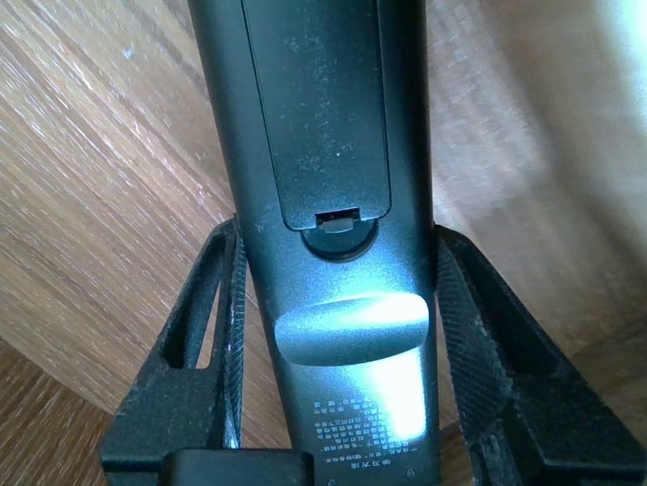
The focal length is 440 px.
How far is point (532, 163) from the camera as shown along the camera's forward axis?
14.3cm

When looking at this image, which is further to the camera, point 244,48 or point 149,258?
point 149,258

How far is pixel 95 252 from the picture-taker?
0.136m

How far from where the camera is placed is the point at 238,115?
0.298 feet

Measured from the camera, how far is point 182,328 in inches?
3.36

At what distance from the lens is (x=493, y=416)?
78mm

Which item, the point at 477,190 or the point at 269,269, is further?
the point at 477,190

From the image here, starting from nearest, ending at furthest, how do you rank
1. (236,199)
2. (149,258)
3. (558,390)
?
(558,390) → (236,199) → (149,258)

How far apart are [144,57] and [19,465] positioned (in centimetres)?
12.8

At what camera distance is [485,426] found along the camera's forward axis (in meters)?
0.082

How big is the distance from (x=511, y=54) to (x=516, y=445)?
10.5 centimetres

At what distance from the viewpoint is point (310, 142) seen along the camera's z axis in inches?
3.61

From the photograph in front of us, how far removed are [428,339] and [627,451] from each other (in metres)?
0.049

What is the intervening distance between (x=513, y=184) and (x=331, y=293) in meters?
0.080

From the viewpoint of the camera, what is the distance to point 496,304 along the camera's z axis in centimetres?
9.4

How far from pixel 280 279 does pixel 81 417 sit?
109 millimetres

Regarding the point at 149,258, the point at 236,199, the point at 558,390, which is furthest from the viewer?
the point at 149,258

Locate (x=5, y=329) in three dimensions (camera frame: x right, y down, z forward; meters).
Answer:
(-0.111, 0.030, 0.144)

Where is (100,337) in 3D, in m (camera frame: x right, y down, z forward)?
(-0.080, 0.033, 0.149)

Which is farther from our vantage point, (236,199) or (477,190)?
(477,190)

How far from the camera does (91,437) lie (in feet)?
0.504

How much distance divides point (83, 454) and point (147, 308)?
0.186ft

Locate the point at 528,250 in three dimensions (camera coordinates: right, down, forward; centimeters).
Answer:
(7.2, 0.3, 15.8)
